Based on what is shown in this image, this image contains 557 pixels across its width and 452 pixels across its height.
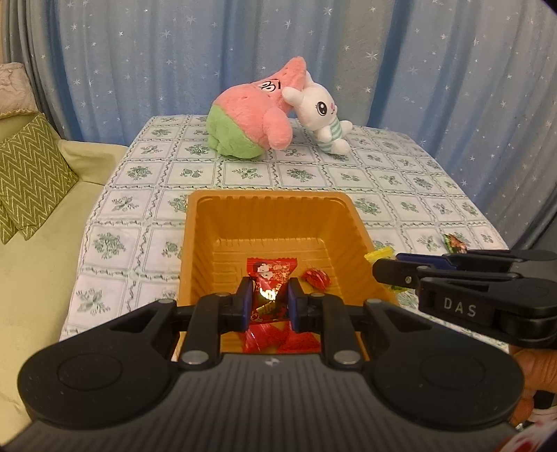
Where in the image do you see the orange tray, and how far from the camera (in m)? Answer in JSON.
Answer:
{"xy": [205, 223], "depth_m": 0.322}

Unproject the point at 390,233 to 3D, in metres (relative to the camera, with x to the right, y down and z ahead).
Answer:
(0.197, 0.022, 0.400)

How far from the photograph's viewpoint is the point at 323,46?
65.7cm

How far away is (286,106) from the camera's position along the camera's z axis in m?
0.481

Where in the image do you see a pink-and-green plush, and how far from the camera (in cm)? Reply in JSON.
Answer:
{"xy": [251, 118], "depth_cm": 43.2}

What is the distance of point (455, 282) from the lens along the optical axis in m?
0.119

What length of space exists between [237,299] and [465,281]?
0.412 feet

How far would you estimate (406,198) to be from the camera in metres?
0.476

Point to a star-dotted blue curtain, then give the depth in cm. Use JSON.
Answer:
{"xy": [209, 52], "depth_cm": 69.7}

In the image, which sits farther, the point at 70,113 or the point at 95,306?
the point at 70,113

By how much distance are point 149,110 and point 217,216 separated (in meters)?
0.761

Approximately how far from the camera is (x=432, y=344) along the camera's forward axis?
5.8 cm

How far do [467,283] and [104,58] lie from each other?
1.171 m

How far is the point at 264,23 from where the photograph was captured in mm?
600

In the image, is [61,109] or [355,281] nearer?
[355,281]

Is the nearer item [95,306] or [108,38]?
[95,306]

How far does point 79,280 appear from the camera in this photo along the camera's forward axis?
26.4 centimetres

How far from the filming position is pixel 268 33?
0.624 m

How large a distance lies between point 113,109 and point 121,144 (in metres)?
0.171

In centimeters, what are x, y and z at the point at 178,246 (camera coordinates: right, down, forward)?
(-12.6, 3.6, 33.5)
